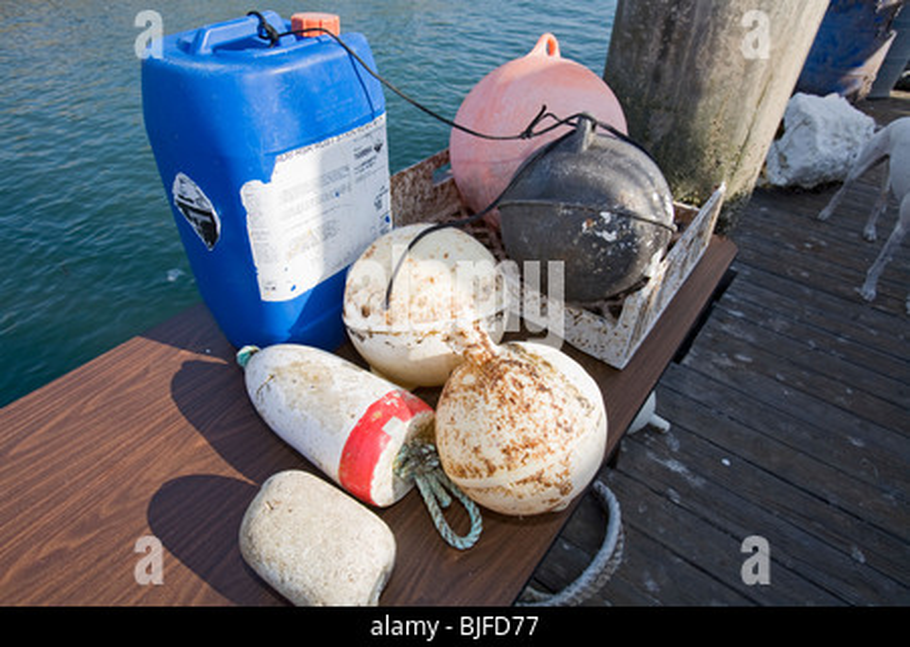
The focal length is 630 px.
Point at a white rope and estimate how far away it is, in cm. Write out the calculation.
Pixel: (595, 565)
Edges: (557, 605), (617, 502)
Apparent size = sqrt((617 - 557)**2 + (605 - 502)**2) = 119 px
Real size ~ 18.7 cm
Distance from the camera = focal length * real size / apparent size = 630 * 18.7 / 119 = 99.0 cm
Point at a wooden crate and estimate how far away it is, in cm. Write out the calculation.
Pixel: (530, 304)
Edges: (393, 203), (668, 300)
Apparent size = sqrt((668 - 393)**2 + (300 - 203)**2) = 292 px
Real size ~ 40.5 cm
Distance from the camera = focal length * real size / apparent size = 630 * 40.5 / 292 = 87.4 cm
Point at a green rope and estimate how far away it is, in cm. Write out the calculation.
Pixel: (437, 490)
Edges: (405, 443), (472, 544)
Apparent size = sqrt((472 - 405)**2 + (544 - 443)**2) = 121 px
Real size ~ 13.2 cm
Distance from the camera = focal length * real size / apparent size = 630 * 13.2 / 121 = 68.7 cm
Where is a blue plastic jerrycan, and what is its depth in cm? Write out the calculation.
Pixel: (271, 170)
Edges: (243, 17), (296, 340)
Apparent size = sqrt((296 - 243)**2 + (340 - 17)**2) = 327 px
Real size ~ 37.4 cm
Distance from the camera = focal length * real size / apparent size = 630 * 37.4 / 327 = 72.1 cm
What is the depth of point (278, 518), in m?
0.610
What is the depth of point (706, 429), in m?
1.221
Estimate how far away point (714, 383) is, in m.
1.313
